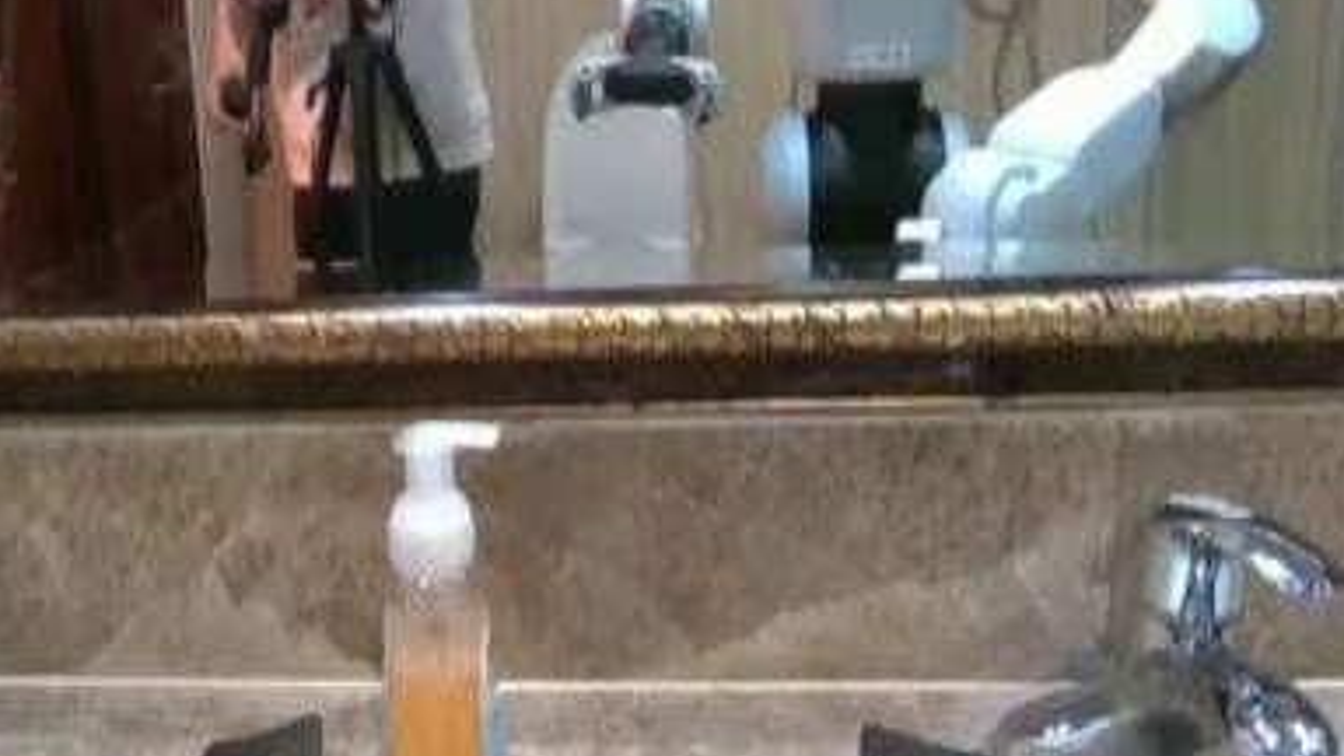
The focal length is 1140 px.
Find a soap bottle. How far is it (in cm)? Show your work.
Pixel: (432, 624)
Edges: (386, 646), (484, 645)
Size in pixels = √((484 − 386)² + (646 − 645)²) = 98 px
Real size ≈ 4.5 cm
Distance from the camera = focal length × real size ÷ size in pixels = 1140 × 4.5 ÷ 98 = 52.3 cm
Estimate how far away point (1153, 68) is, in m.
1.017
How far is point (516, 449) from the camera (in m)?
0.615
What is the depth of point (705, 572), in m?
0.615
